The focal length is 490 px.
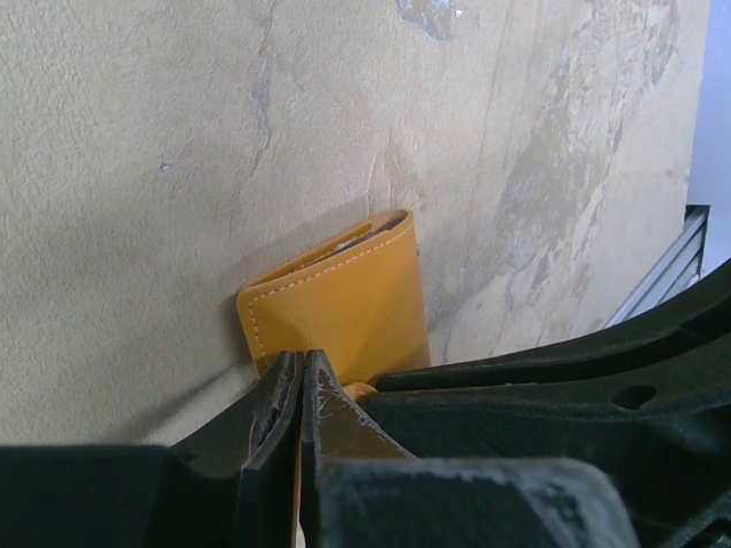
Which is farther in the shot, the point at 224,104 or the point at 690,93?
the point at 690,93

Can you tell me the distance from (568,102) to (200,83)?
217 mm

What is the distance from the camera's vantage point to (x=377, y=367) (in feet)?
0.570

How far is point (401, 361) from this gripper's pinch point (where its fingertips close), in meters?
0.048

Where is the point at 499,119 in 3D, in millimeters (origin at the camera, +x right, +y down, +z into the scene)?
(61, -71, 231)

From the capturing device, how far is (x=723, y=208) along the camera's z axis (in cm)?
50.6

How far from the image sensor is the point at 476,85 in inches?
8.38

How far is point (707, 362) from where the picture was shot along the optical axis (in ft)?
0.377

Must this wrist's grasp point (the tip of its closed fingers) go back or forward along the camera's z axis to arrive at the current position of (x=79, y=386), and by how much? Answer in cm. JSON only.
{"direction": "back", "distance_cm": 2.8}

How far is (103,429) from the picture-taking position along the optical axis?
12.6cm

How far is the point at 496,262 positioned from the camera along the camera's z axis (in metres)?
0.256

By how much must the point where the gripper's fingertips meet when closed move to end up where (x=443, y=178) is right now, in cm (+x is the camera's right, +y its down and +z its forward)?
(5.1, -6.6, 6.3)

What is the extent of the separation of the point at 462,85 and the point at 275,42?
3.68 inches

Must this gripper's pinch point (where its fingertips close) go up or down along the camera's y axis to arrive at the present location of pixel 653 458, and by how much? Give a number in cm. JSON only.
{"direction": "down", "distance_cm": 1.8}

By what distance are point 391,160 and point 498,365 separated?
0.083 meters

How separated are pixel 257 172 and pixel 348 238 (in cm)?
4.2

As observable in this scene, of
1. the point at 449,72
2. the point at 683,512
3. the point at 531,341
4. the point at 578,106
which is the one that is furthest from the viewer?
the point at 531,341

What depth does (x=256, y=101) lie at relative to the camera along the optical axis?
13.9cm

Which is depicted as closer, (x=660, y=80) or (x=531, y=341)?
(x=531, y=341)

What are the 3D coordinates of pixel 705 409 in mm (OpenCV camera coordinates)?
(72, 29, 108)

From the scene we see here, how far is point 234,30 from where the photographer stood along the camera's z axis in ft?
0.428

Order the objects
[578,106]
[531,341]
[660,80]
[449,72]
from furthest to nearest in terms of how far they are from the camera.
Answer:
[660,80] → [531,341] → [578,106] → [449,72]

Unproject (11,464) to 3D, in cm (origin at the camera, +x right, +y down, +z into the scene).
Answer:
(-2.3, 1.3, 3.0)

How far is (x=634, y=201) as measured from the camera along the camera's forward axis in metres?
0.381

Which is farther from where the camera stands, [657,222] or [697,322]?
[657,222]

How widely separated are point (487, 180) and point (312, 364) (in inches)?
5.75

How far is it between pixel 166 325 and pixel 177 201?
3.5 centimetres
